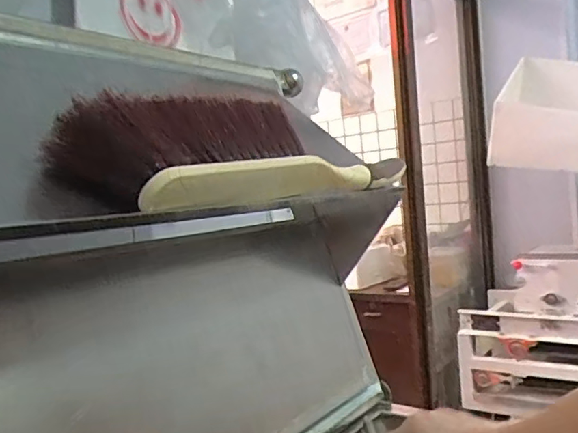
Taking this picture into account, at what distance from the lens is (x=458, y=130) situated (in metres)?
2.670

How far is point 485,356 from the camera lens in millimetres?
1882

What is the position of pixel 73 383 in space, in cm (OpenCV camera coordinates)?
(-25.0, 19.4, 63.1)

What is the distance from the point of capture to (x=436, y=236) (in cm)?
248.3

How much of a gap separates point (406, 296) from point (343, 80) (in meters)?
1.298

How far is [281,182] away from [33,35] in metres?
0.255

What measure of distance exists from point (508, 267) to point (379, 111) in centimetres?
112.2

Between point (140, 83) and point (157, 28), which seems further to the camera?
point (157, 28)

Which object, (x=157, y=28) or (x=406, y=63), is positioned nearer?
(x=157, y=28)

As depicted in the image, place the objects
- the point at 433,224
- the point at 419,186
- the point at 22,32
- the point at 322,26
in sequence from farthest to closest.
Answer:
the point at 433,224, the point at 419,186, the point at 322,26, the point at 22,32

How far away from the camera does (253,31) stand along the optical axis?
0.952 metres

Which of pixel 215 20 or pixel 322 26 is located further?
pixel 322 26

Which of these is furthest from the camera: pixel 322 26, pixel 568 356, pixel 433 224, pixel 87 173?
pixel 433 224

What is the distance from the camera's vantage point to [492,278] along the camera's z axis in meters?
2.199

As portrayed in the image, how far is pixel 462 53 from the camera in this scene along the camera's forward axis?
2336 mm

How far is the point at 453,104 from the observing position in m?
2.683

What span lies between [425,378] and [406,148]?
921 mm

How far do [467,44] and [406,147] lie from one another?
0.713 meters

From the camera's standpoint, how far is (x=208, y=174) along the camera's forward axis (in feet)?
1.099

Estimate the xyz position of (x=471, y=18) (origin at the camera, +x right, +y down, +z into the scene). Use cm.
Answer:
(79.2, -85.7, 235.9)

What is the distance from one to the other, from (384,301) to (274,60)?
1417 mm

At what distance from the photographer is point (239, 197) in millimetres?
382

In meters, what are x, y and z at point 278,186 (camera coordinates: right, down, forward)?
(-0.008, -0.023, 0.420)
